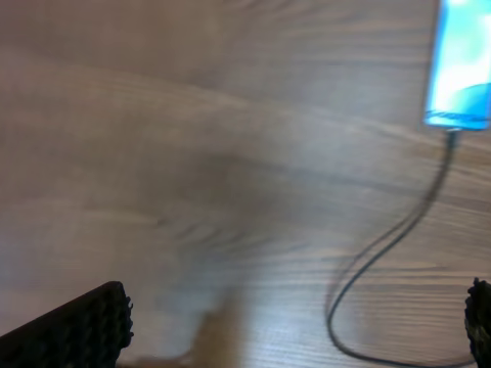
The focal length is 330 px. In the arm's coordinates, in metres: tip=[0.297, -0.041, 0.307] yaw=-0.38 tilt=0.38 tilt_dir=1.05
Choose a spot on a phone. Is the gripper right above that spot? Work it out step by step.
Phone: pixel (474, 19)
Going straight down, the gripper lands at: (274, 192)
Error right in the image ≈ 0.232 m
Error up in the image ≈ 0.205 m
Image right, in the arm's axes = (cos(yaw), sin(yaw)) = (cos(-0.38), sin(-0.38)) = (0.929, -0.371)
Image up, in the arm's axes = (-sin(yaw), cos(yaw)) = (0.371, 0.929)
Move = error right × image right + error up × image up = 0.232 × (0.929, -0.371) + 0.205 × (0.371, 0.929) = (0.292, 0.104) m
Goal = tip + move = (0.297, -0.041) + (0.292, 0.104) = (0.589, 0.063) m
Distance to move = √(0.292² + 0.104²) = 0.310 m
Lined up (within 0.02 m)? 0.310 ≥ 0.02, so no
